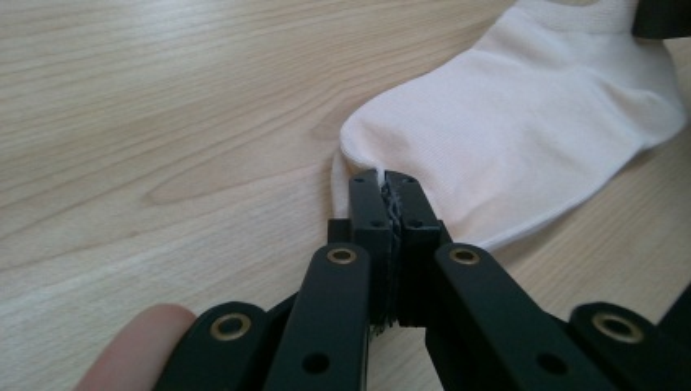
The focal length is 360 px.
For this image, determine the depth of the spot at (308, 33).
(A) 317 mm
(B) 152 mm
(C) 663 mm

B

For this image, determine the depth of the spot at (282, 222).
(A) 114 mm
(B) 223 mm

A

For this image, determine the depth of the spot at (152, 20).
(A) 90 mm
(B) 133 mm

B

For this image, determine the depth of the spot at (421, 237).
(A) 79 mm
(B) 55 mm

A

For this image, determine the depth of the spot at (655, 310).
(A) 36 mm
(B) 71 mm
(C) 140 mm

C

